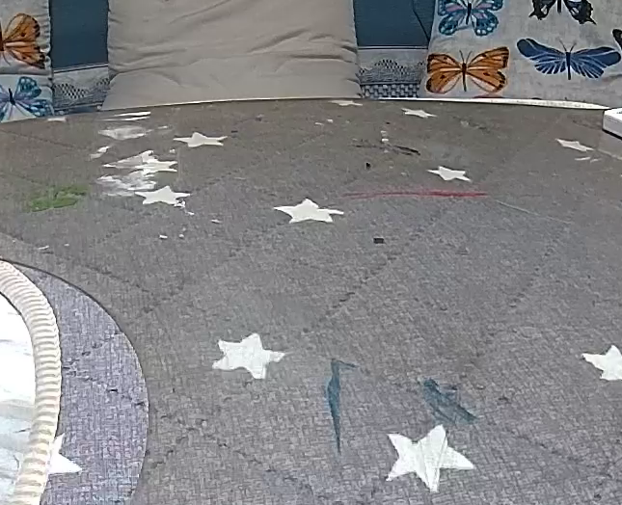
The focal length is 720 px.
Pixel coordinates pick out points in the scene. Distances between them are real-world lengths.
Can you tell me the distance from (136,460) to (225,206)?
168 mm

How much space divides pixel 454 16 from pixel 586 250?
158.8cm

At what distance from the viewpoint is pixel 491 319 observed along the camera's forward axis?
247mm

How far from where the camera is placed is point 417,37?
1.811 metres

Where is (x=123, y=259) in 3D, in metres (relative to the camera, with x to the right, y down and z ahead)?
(-0.072, 0.001, 0.275)

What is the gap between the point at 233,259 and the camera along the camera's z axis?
0.913ft

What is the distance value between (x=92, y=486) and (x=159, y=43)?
1.551 meters

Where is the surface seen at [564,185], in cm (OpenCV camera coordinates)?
(13.9, -4.1, 38.4)

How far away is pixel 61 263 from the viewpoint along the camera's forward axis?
0.894 feet

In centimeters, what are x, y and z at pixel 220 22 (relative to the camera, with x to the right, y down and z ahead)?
(-20.1, -54.1, 161.3)

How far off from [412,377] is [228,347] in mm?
57

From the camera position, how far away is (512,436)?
0.621ft

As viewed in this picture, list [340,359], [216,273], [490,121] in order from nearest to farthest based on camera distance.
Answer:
[340,359] → [216,273] → [490,121]

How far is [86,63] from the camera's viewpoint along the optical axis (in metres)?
1.647

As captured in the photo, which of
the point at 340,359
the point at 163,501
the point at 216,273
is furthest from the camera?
the point at 216,273

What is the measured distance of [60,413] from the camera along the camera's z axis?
7.48 inches

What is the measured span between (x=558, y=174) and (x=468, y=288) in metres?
0.170

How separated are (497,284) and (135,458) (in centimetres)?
15.5

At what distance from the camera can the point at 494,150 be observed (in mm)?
430

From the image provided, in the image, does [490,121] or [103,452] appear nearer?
[103,452]

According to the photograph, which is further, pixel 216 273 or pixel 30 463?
pixel 216 273

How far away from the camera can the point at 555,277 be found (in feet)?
0.919
